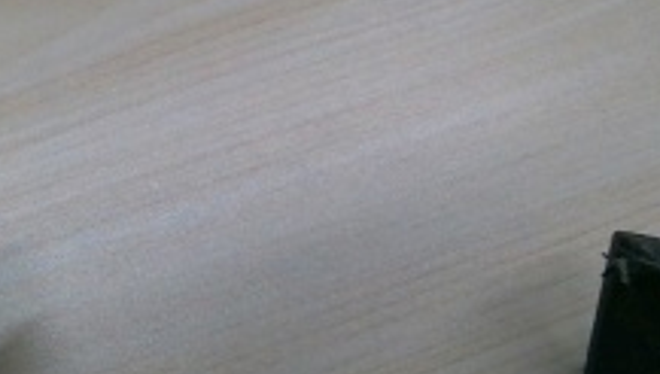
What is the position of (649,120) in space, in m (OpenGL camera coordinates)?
(0.056, 0.012, -0.128)

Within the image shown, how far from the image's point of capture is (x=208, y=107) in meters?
0.12

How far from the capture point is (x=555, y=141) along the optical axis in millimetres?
123

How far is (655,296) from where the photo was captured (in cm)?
8.1

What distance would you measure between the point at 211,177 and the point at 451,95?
47 mm

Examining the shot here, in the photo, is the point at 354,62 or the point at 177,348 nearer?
the point at 177,348

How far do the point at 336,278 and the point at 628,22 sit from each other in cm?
8.1

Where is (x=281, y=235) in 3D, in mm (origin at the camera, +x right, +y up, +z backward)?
(-8, -8, -107)

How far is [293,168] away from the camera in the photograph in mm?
114

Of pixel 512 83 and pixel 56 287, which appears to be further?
pixel 512 83

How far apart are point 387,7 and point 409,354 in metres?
0.07

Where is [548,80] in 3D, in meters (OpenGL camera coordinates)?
(0.039, 0.019, -0.131)

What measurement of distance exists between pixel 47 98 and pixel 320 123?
50mm

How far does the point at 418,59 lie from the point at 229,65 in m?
0.04

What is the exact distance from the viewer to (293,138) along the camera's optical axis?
11.7 cm

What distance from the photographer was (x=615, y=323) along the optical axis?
3.43 inches

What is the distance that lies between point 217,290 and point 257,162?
2.4cm

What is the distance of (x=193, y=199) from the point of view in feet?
0.36

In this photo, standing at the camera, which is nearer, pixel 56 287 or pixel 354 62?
pixel 56 287

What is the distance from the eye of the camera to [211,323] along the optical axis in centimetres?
9.8

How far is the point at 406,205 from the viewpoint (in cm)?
11.3
